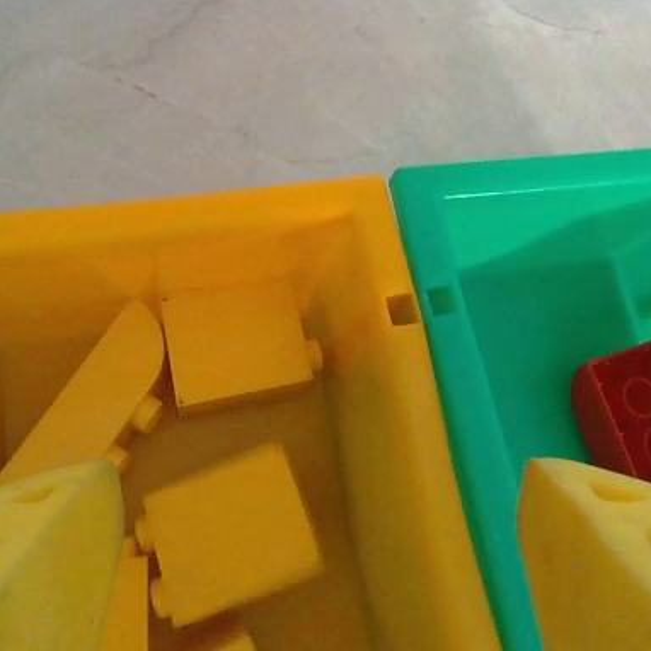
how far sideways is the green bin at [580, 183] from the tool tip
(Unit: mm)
Right: 68 mm.

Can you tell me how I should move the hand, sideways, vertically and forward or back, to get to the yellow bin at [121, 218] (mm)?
Left: 44 mm / up: 11 mm / forward: 70 mm.

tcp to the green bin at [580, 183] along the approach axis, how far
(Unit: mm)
95 mm.

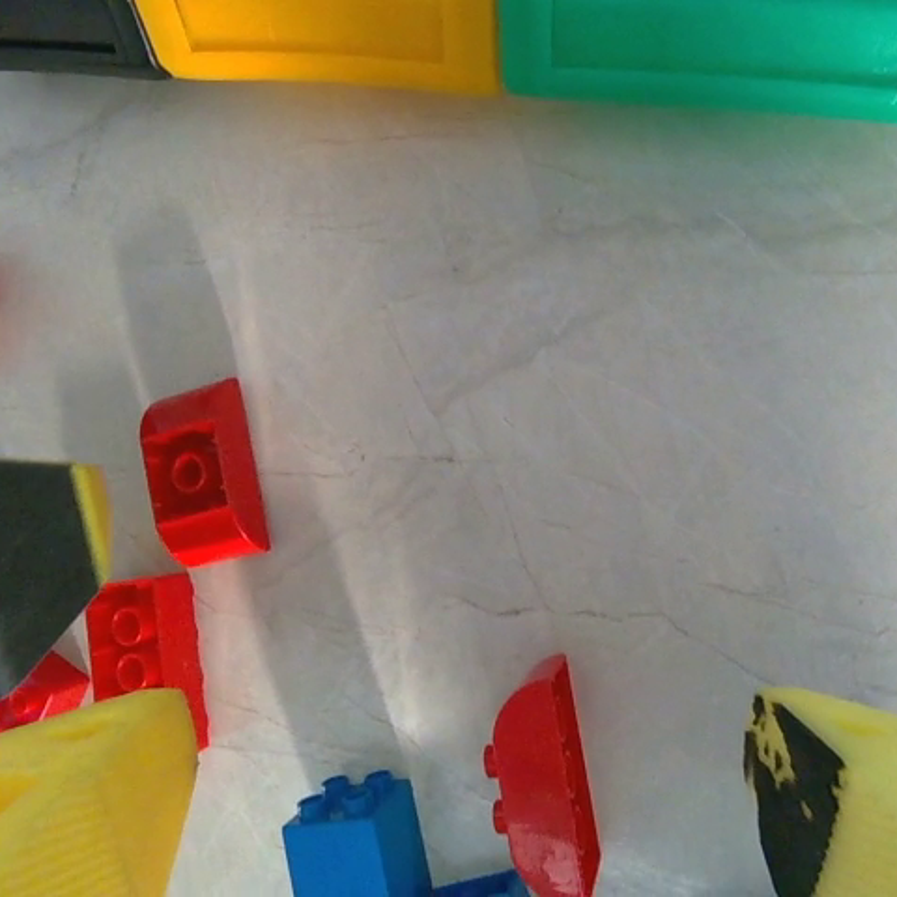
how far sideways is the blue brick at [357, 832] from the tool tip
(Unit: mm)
Left: 31 mm.

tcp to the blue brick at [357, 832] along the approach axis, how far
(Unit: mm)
77 mm.

